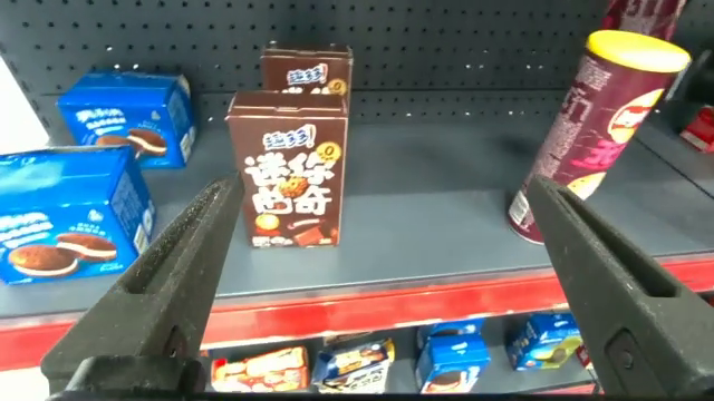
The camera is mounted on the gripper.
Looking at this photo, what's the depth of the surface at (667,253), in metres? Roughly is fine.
0.42 metres
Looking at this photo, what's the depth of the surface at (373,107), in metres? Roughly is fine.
0.55 metres
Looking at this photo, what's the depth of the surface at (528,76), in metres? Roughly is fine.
0.56 metres
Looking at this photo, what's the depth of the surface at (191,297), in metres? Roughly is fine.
0.08 metres
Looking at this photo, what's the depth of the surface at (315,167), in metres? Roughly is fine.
0.31 metres
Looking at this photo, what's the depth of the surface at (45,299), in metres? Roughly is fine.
0.31 metres
